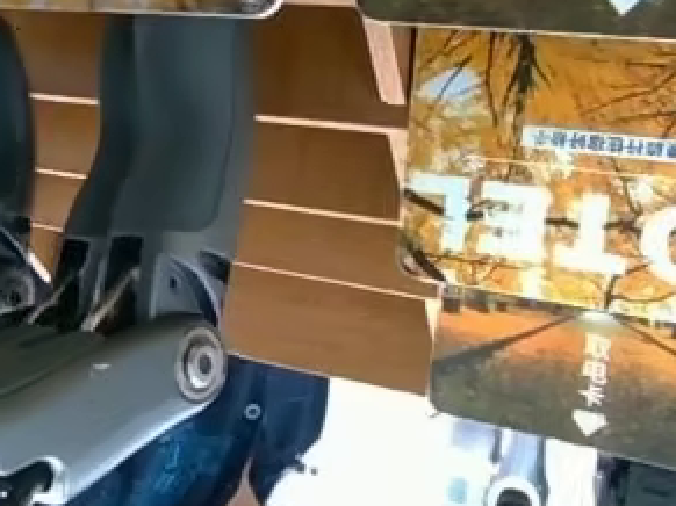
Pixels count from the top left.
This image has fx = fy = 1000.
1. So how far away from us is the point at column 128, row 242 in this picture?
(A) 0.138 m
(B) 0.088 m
A
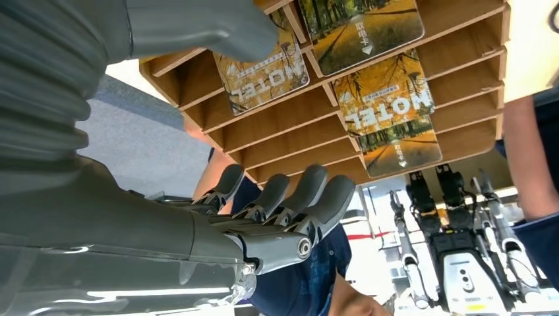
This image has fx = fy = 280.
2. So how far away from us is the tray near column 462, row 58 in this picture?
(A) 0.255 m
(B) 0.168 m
B
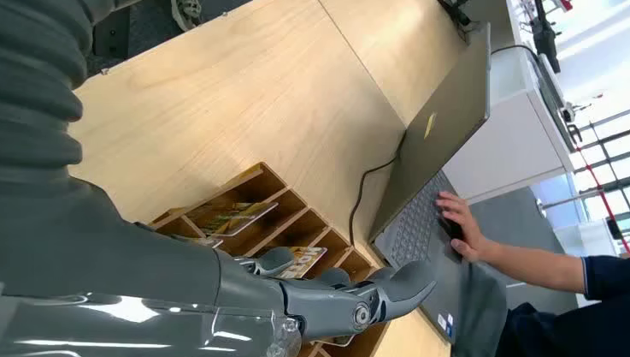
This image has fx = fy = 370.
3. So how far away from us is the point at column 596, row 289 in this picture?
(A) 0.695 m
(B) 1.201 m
A
